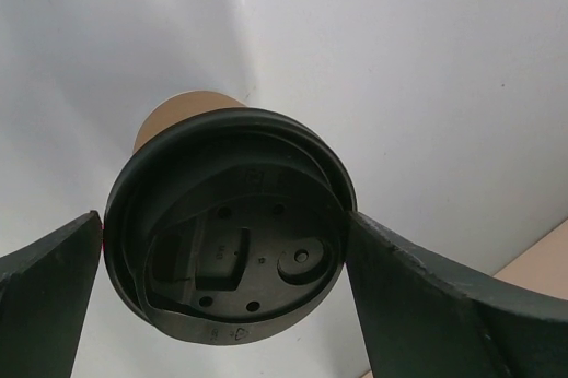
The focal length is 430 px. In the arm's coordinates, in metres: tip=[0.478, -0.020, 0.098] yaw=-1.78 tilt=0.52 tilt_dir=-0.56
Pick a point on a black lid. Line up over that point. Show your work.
Black lid: pixel (224, 216)
Where the gripper would land: (219, 222)
Gap right in the picture ≈ -0.003 m
Gap up in the picture ≈ 0.013 m
Picture right, in the arm's axes = (cos(yaw), sin(yaw)) = (cos(-1.78), sin(-1.78)) = (-0.208, -0.978)
Picture up, in the arm's axes = (-sin(yaw), cos(yaw)) = (0.978, -0.208)
Move = gap right · picture right + gap up · picture up = -0.003 · (-0.208, -0.978) + 0.013 · (0.978, -0.208) = (0.013, 0.000) m
Goal = tip + move = (0.478, -0.020) + (0.013, 0.000) = (0.491, -0.020) m
Distance to move = √(0.013² + 0.000²) = 0.013 m
Lined up to begin with (within 0.02 m)? 0.013 < 0.02, so yes
